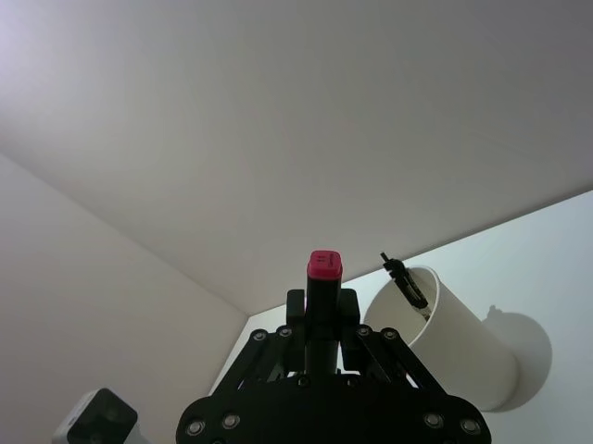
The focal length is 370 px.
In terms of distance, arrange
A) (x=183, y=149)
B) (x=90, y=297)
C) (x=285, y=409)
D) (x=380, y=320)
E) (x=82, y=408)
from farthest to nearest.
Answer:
(x=90, y=297) → (x=183, y=149) → (x=380, y=320) → (x=82, y=408) → (x=285, y=409)

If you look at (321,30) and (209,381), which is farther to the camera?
(209,381)

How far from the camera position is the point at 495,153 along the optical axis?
37.5 centimetres

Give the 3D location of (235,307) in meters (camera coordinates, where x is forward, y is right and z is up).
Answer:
(1.055, -0.181, -0.249)

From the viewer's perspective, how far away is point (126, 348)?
859 millimetres

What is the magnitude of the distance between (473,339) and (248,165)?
382mm

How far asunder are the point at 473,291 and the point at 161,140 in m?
0.50

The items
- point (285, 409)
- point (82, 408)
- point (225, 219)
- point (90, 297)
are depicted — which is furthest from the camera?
point (90, 297)

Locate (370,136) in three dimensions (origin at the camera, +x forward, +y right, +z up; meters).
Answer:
(0.421, 0.083, 0.099)

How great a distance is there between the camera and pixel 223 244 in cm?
78.1

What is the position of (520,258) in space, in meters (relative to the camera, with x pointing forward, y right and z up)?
(0.379, 0.233, -0.039)

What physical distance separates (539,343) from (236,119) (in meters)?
0.41

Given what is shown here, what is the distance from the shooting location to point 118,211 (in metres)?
0.86

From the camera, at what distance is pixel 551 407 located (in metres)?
0.27

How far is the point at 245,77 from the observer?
0.42 metres

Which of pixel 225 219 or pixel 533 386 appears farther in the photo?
pixel 225 219

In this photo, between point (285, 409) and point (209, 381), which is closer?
point (285, 409)

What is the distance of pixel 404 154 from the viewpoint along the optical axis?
0.42 metres

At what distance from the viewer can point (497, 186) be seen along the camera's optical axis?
405mm

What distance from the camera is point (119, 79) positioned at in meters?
0.51

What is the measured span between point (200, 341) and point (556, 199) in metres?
0.86

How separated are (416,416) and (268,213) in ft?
1.74

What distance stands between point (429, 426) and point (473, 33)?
313 mm
